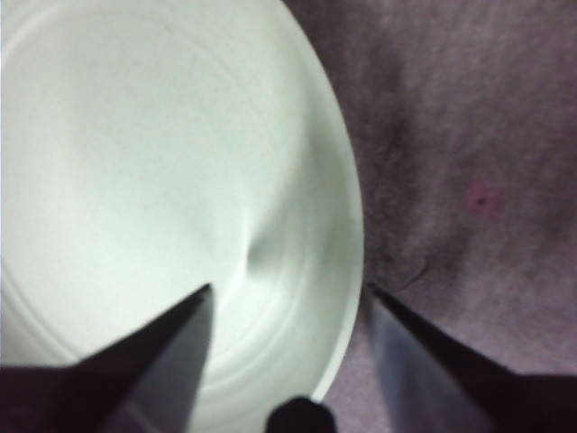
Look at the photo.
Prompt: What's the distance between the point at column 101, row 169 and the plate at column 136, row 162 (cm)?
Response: 1.8 centimeters

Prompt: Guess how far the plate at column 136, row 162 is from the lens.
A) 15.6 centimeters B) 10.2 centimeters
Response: A) 15.6 centimeters

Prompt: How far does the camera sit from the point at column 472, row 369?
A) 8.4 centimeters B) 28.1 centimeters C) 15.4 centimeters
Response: A) 8.4 centimeters

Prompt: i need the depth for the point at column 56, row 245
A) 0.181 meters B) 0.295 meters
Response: A) 0.181 meters

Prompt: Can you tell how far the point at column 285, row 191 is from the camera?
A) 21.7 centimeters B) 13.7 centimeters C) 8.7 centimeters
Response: B) 13.7 centimeters

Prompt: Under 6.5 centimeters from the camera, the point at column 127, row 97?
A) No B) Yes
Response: A) No

